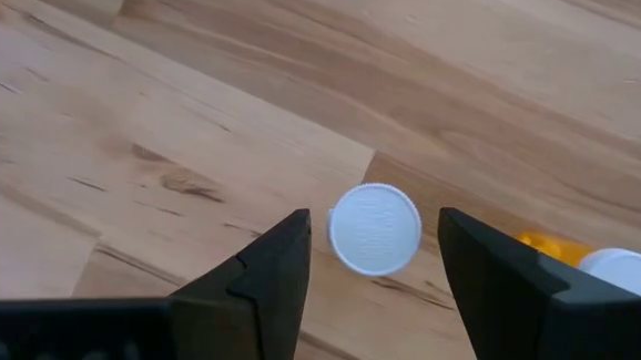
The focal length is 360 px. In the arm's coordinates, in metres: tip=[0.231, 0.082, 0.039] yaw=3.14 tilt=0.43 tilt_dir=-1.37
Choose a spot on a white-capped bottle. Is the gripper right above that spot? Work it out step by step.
White-capped bottle: at (374, 228)
Spot straight below the gripper: (381, 221)
Offset right in the picture ~ -0.002 m
Offset up in the picture ~ -0.001 m
Picture right, in the arm's axes = (cos(yaw), sin(yaw)) = (cos(3.14), sin(3.14)) = (-1.000, 0.002)
Picture up, in the arm's axes = (-sin(yaw), cos(yaw)) = (-0.002, -1.000)
Move = offset right * picture right + offset up * picture up = -0.002 * (-1.000, 0.002) + (-0.001) * (-0.002, -1.000) = (0.002, 0.001) m
New position = tip + move = (0.231, 0.082) + (0.002, 0.001) = (0.233, 0.083) m
Distance to move = sqrt(0.002**2 + 0.001**2) = 0.002 m
Lined up (within 0.02 m)? 0.002 < 0.02, so yes
